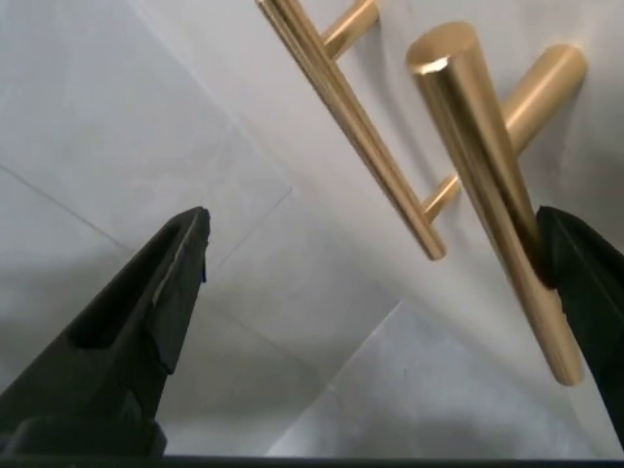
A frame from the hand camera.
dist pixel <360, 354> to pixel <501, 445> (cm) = 30
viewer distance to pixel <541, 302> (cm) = 11
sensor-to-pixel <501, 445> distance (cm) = 60
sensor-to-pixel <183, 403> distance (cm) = 72
